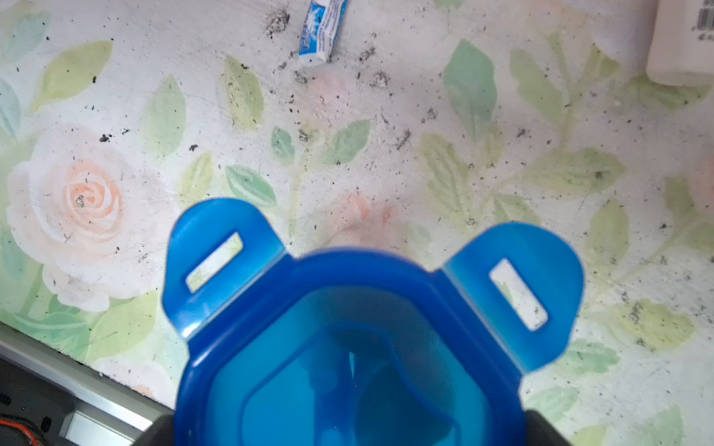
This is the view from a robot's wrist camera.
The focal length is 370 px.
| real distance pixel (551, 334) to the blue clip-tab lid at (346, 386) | 2 in |
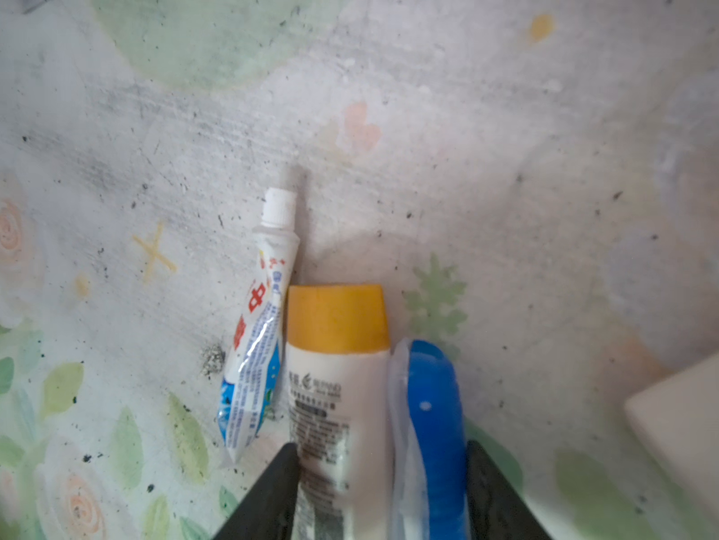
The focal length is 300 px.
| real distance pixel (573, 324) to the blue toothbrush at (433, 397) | 2 in |
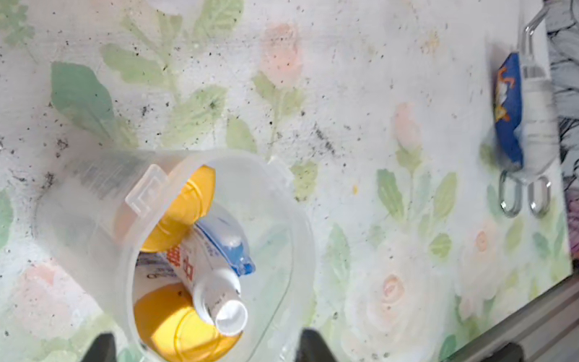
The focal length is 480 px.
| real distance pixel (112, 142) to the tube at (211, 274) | 6 in |
